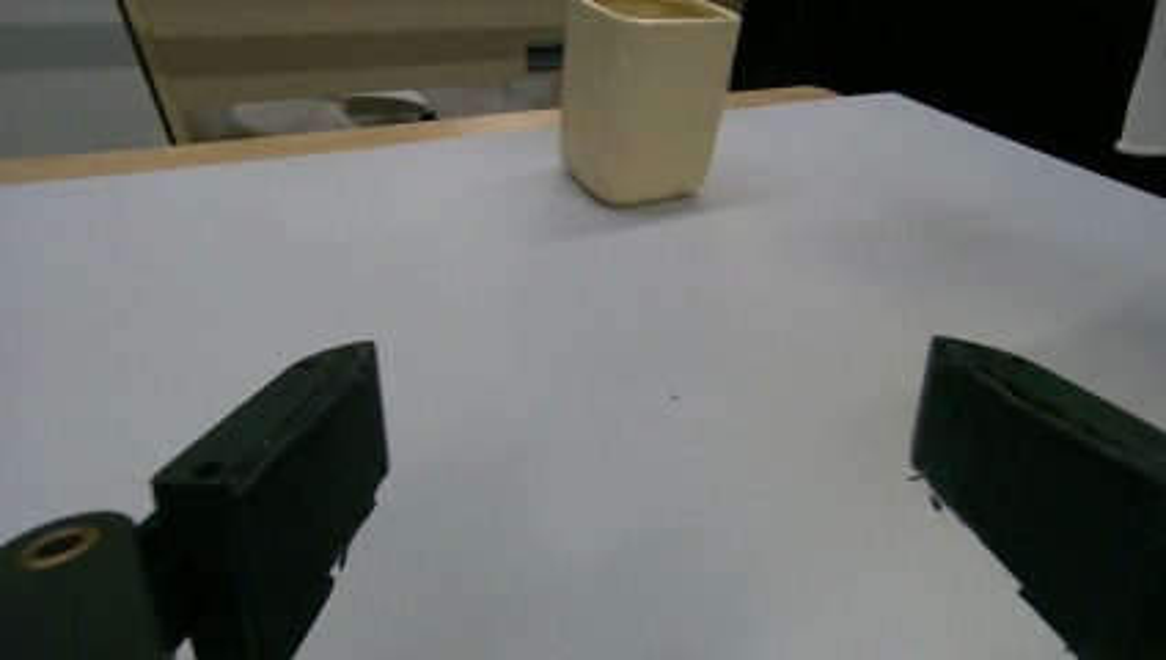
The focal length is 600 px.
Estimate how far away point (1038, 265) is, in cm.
35.9
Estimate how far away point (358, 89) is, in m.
1.351
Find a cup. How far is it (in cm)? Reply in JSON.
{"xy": [650, 48], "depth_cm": 31.0}
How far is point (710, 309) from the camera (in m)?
0.300
